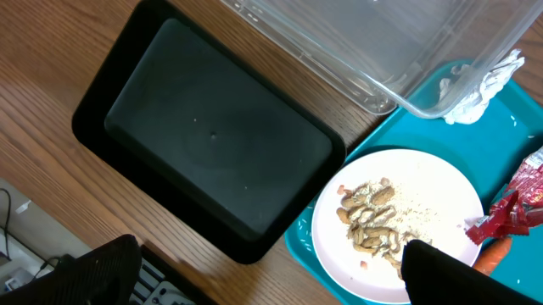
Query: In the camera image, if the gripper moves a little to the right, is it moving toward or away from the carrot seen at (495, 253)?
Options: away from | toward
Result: toward
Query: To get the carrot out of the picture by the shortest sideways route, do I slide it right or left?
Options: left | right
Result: right
